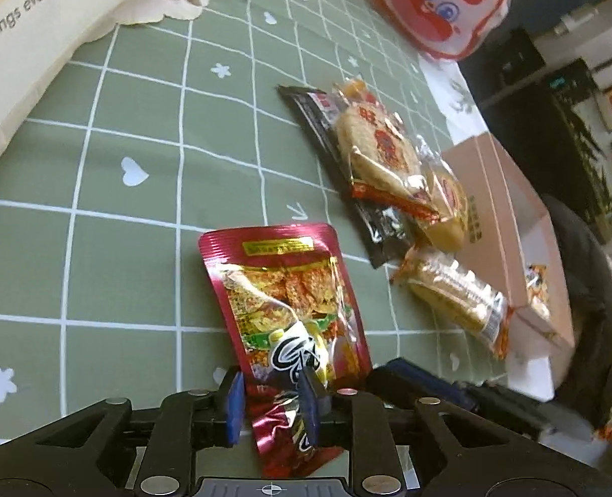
Between the spot at (x=51, y=408) and the red snack packet near (x=288, y=293), the greater distance from the camera belongs to the red snack packet near (x=288, y=293).
Between the round cracker pack near (x=380, y=147) and the pink box near (x=504, y=195), the greater distance from the camera belongs to the pink box.
Between the green checked tablecloth near (x=117, y=266) and the biscuit sleeve near (x=453, y=293), the greater distance from the camera belongs to the biscuit sleeve.
Between the spot at (x=198, y=182) and the black packet near (x=319, y=119), the greater distance from the camera belongs to the black packet near (x=319, y=119).
Between the spot at (x=354, y=109) and the spot at (x=87, y=136), the greater distance from the camera belongs to the spot at (x=354, y=109).
Between the spot at (x=310, y=228) and the spot at (x=434, y=299), the greater distance from the camera belongs to the spot at (x=434, y=299).
